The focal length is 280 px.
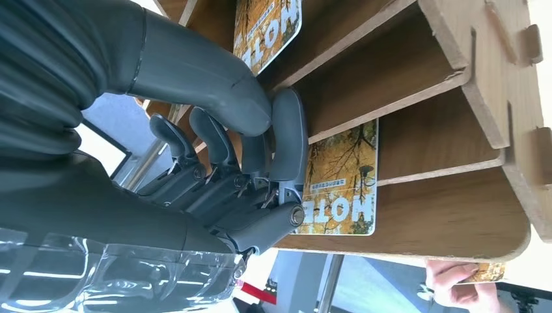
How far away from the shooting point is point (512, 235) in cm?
9.2

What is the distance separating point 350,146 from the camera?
12.8 cm

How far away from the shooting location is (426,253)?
0.110 metres

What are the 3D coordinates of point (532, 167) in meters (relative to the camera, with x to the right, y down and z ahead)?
(0.085, 0.002, 0.091)

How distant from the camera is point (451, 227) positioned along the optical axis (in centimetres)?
10.9

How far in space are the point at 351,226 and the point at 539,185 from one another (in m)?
0.064

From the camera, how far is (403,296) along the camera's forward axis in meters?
3.491

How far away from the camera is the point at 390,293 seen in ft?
11.745

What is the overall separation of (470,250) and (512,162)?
0.035m

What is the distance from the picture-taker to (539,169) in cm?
9.6

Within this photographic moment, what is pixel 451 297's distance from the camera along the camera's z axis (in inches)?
14.46

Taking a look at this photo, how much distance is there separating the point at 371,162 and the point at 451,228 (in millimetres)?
40

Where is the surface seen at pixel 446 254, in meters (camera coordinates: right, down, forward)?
(0.064, 0.035, 0.104)

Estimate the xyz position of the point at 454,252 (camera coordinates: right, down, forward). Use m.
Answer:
(0.066, 0.034, 0.103)

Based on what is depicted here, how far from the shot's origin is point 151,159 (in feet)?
4.134
